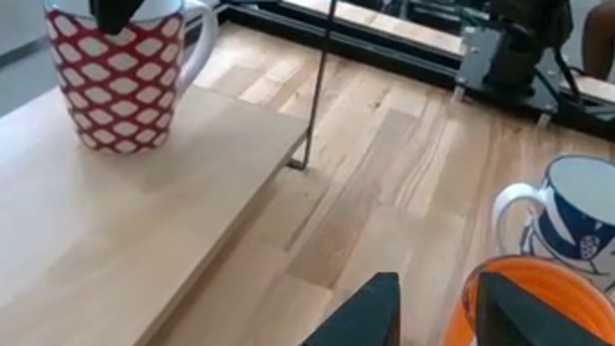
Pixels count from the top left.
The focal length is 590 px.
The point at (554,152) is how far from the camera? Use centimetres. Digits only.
62.4
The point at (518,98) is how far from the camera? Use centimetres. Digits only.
67.0
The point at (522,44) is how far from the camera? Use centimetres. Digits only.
66.2
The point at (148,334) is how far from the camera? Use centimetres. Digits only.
32.2
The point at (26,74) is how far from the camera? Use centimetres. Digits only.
218.1
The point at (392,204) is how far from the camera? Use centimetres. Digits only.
50.9
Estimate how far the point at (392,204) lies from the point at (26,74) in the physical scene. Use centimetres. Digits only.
199.8
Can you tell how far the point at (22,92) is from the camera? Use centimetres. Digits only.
208.0
